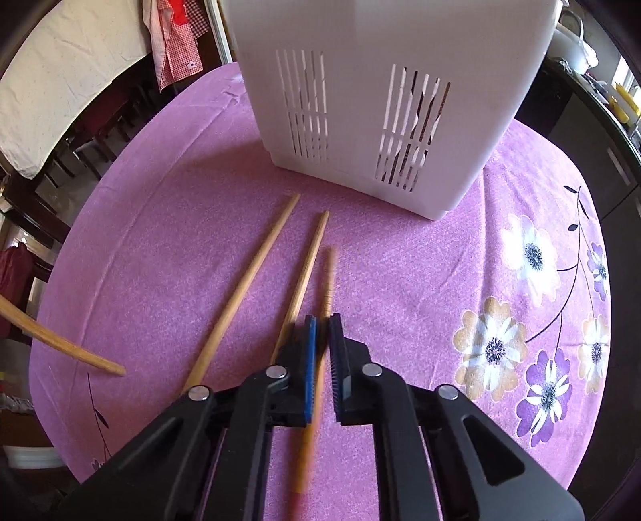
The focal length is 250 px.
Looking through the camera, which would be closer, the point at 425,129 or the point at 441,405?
the point at 441,405

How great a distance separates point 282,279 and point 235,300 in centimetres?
3.0

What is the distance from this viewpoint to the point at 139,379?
11.8 centimetres

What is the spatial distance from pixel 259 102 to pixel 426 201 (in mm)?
114

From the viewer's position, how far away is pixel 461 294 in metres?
0.13

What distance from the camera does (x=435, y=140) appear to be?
0.305 ft

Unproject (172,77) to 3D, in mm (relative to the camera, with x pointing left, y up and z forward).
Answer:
(625, 800, 681)

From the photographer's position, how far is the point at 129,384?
0.12 metres

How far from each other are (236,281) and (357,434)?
4.34 inches

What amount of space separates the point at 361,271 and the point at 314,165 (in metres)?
0.07

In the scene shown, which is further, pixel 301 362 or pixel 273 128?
pixel 273 128

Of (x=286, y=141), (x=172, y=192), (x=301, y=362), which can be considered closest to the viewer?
(x=301, y=362)

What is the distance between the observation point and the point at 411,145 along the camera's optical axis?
0.336 feet

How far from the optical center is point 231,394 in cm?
7.3

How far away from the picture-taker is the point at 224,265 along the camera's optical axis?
145 millimetres

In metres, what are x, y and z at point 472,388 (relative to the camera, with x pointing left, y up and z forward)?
(-0.089, -0.071, 0.108)

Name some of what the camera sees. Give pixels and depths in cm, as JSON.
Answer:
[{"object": "loose chopstick", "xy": [244, 287], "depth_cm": 13.6}, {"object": "pink tablecloth", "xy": [168, 239], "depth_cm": 15.6}, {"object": "white utensil holder", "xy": [361, 100], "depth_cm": 9.1}]

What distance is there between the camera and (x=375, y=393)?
0.07m
